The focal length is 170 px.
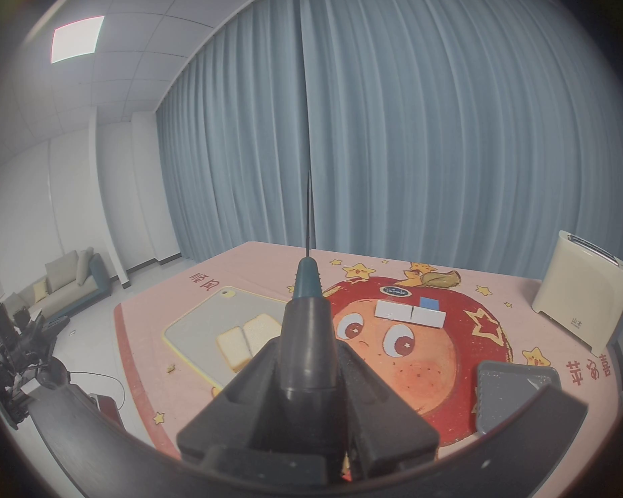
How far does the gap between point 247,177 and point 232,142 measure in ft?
1.24

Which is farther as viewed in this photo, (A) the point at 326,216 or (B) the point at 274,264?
(A) the point at 326,216

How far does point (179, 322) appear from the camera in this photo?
0.28 meters

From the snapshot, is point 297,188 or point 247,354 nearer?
point 247,354

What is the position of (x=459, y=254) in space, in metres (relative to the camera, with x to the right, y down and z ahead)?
(0.771, 0.027, 0.741)

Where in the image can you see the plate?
[517,396]

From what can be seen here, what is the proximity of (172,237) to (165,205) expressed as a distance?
1.982ft

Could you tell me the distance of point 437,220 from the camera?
0.75 m

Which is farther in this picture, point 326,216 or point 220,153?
point 220,153

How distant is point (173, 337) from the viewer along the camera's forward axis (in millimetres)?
245

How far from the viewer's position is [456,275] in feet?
1.16

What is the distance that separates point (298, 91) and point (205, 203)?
1.58 metres

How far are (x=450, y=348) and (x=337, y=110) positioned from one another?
1.11m

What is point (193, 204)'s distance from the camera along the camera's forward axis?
1967 mm

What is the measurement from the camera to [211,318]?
29.9cm

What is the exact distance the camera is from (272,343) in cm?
7.6

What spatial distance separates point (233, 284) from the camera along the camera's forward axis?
42.0 centimetres

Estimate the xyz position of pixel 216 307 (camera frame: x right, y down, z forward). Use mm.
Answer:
(-202, 124, 331)
